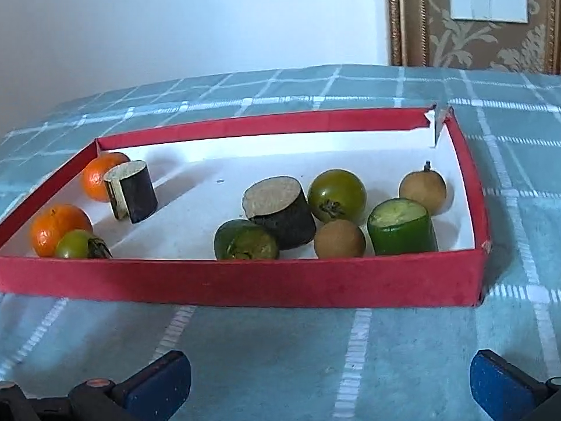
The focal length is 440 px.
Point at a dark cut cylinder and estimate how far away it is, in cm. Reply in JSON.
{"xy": [135, 191], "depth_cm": 27.6}
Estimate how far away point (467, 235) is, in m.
0.23
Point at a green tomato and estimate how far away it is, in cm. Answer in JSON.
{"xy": [80, 245], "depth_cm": 21.6}
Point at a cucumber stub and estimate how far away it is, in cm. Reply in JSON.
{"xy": [403, 227], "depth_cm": 20.7}
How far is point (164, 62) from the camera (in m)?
0.82
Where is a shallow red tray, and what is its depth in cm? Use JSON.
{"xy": [231, 280], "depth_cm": 19.8}
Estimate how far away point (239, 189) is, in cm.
30.9
